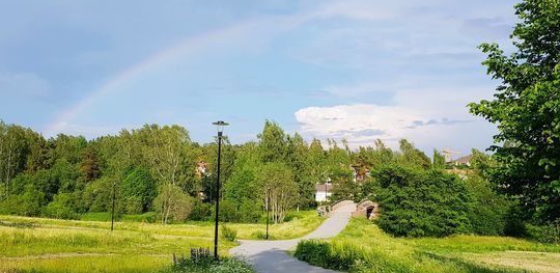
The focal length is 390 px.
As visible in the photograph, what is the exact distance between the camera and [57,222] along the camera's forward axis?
189 ft

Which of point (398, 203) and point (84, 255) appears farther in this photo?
point (398, 203)

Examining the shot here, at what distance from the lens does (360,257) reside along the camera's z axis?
18064 mm

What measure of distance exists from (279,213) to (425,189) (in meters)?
25.7

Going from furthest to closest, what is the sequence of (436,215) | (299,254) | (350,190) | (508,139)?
(350,190), (436,215), (299,254), (508,139)

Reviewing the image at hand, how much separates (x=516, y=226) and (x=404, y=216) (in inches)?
654

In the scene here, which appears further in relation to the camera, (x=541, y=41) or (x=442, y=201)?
(x=442, y=201)

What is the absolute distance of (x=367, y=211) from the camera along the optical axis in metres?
61.7

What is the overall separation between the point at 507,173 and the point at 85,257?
72.0 ft

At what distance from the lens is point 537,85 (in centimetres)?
1178

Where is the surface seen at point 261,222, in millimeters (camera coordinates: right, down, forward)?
(-3229, 15101, 69000)

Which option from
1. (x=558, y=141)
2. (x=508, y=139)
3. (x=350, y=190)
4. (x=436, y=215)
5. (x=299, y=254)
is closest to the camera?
(x=558, y=141)

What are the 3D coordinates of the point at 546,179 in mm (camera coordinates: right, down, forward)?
(9085, 1450, 13683)

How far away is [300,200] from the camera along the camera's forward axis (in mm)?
77104

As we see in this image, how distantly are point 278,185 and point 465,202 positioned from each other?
28.4m

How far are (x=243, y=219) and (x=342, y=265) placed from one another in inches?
2107

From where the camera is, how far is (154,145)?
76.6 m

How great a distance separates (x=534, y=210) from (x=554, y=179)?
225cm

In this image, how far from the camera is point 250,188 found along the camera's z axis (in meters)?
74.2

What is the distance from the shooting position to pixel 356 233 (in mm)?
43939

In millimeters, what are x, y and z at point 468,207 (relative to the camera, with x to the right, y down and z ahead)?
(25585, 9587, 54237)

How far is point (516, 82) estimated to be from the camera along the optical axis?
1486 centimetres

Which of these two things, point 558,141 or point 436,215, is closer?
point 558,141
